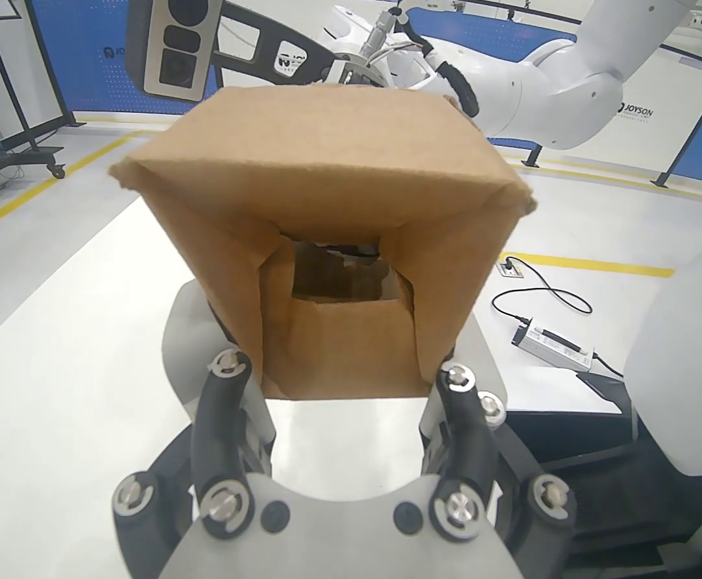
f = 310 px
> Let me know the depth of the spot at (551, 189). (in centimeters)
Estimated at 255.2 centimeters.
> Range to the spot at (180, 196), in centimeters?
Around 6.8 centimeters.
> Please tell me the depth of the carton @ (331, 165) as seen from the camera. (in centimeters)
About 6.2 centimeters from the camera.
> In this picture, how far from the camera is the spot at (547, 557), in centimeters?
6.2 centimeters from the camera.
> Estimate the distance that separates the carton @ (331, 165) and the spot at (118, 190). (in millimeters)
~2400 millimeters
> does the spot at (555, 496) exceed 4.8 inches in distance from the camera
nope
